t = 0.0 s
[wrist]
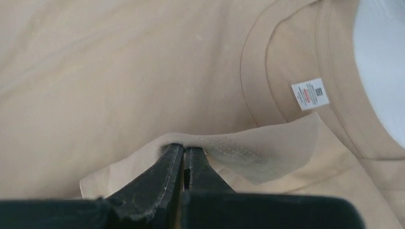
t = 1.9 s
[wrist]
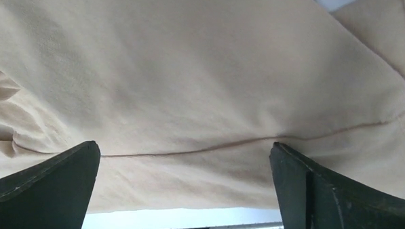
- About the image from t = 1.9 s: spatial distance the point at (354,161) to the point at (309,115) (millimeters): 34
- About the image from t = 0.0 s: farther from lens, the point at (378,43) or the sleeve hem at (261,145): point at (378,43)
